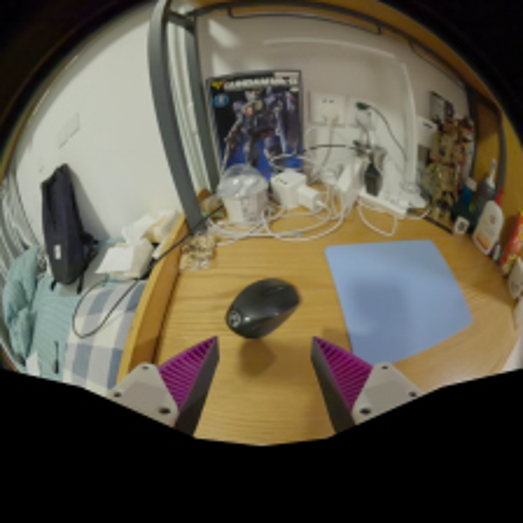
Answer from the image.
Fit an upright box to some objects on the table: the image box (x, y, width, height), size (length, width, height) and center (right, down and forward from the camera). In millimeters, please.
- black computer mouse: [226, 278, 73, 61], [93, 56, 36], [3, 62, 255] mm

